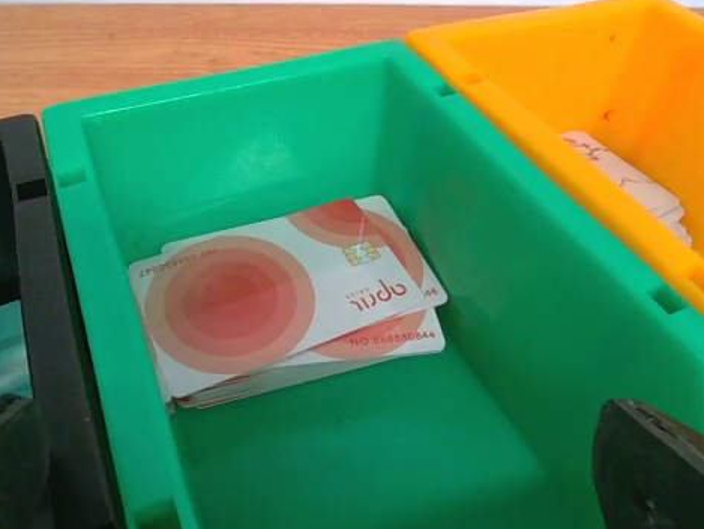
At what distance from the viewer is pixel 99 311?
0.387 ft

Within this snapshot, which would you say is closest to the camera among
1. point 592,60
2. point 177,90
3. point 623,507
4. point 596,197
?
point 623,507

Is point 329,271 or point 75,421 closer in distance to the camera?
point 75,421

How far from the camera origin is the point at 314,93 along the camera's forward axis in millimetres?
189

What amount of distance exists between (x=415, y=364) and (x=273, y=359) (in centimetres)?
5.3

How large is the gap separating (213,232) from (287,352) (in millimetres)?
56

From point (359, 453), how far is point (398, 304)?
1.86 inches

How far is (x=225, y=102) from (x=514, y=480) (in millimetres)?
143

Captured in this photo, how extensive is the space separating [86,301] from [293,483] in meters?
0.088

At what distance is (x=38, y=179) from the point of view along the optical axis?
0.142 metres

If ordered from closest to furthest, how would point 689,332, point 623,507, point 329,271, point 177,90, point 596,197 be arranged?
point 623,507, point 689,332, point 596,197, point 177,90, point 329,271

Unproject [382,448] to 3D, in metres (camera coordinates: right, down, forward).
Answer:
(0.009, 0.056, 0.185)

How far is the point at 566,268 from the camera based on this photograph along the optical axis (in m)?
0.149

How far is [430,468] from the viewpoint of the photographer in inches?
7.16

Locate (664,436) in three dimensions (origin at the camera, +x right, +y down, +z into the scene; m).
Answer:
(0.041, 0.023, 0.082)

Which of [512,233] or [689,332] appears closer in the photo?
[689,332]

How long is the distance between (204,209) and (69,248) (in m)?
0.073

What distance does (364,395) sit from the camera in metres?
0.195

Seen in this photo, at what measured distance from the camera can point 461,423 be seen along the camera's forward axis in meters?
0.192

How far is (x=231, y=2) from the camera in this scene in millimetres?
402

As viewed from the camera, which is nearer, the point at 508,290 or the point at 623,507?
the point at 623,507

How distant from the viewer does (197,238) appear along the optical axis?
201 millimetres

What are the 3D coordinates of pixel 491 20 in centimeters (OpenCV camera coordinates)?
(5.1, -8.9, 21.1)
